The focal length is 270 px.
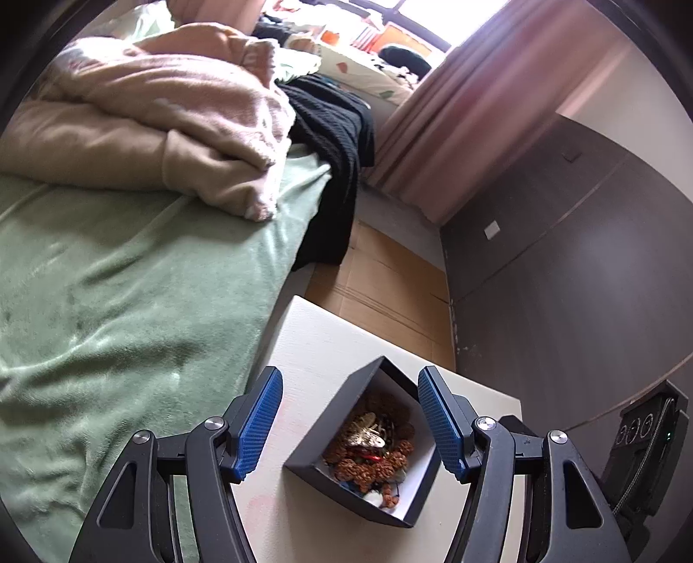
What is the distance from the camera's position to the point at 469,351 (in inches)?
39.58

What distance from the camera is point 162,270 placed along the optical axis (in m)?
0.209

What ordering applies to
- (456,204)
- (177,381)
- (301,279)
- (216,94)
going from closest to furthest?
(177,381)
(216,94)
(301,279)
(456,204)

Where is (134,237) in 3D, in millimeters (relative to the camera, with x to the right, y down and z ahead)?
(-213, -63, 196)

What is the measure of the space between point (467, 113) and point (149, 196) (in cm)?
143.3

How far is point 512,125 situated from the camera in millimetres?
980

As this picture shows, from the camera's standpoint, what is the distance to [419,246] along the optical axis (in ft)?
4.610

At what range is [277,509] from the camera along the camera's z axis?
0.156 meters

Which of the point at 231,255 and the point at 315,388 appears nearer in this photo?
the point at 315,388

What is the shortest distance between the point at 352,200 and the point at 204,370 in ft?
2.054

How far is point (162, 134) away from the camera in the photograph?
20.1 cm

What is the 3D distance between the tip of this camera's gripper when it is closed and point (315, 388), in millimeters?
117

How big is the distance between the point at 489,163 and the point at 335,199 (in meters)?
1.117

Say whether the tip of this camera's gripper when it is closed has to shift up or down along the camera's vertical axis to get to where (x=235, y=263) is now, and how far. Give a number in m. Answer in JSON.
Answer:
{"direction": "up", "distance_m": 0.074}

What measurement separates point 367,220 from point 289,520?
128.0cm

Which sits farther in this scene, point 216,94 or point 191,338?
point 216,94

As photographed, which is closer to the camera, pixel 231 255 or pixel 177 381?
pixel 177 381

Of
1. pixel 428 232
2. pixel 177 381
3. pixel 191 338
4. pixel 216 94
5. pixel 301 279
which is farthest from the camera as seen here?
pixel 428 232

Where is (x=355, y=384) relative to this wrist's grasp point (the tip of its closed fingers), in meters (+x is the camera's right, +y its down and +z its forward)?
(0.006, 0.035, 0.086)

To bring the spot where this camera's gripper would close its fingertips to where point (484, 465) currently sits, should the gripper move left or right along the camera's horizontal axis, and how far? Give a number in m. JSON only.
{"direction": "right", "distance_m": 0.038}

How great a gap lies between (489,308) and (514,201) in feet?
1.923

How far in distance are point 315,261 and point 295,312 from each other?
0.668 meters

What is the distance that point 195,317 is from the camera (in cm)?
20.6

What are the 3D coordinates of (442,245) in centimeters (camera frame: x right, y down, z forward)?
(58.5, -34.3, 156.3)

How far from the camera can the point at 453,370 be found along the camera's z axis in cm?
101.1

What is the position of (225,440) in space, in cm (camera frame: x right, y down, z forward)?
(-3.9, 4.5, 7.1)

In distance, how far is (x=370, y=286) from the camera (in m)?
1.036
